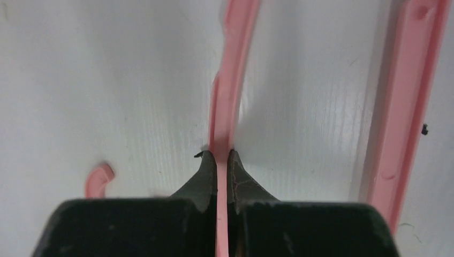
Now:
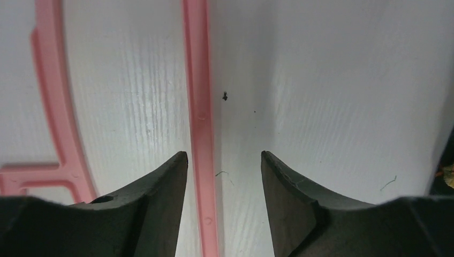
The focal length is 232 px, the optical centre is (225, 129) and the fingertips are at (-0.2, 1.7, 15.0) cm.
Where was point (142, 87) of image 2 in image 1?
[315, 119]
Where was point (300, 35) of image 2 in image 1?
out of view
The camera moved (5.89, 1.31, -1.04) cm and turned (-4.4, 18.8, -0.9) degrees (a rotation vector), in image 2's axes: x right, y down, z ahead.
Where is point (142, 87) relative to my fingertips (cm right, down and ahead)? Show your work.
In image 1: (315, 119)
Lens distortion: small
With the camera's turn undone = (315, 119) rotated by (4.4, -18.8, 0.9) degrees = (235, 103)
Disparity in x = 235 - 142 = 93 px
Pixels from centre = 235 - 225 = 10 px
Depth = (focal length · move right - pixels from centre · move ahead) / disparity = (232 · 5.89 - 10 · (-1.04)) / 93 = (1366.48 - (-10.4)) / 93 = 1376.88 / 93 = 14.8 cm
Right of the camera = (x - centre x) · depth / focal length = (142 - 225) · 14.8 / 232 = -5.3 cm
Down from the camera = (y - centre y) · depth / focal length = (87 - 129) · 14.8 / 232 = -2.7 cm
Offset = (right, down, depth) - fingertips = (-5.3, -2.7, 14.8) - (-0.2, 1.7, 15.0) = (-5.1, -4.4, -0.2) cm
Is that point where the fingertips would close? no
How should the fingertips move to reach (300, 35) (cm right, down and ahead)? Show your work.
In image 1: out of view, so can't triangulate
Depth ≈ 13.9 cm
Right of the camera = (x - centre x) · depth / focal length = (300 - 225) · 13.9 / 232 = 4.5 cm
Down from the camera = (y - centre y) · depth / focal length = (35 - 129) · 13.9 / 232 = -5.6 cm
Offset = (right, down, depth) - fingertips = (4.5, -5.6, 13.9) - (-0.2, 1.7, 15.0) = (4.7, -7.3, -1.1) cm
Is that point where the fingertips would close? no
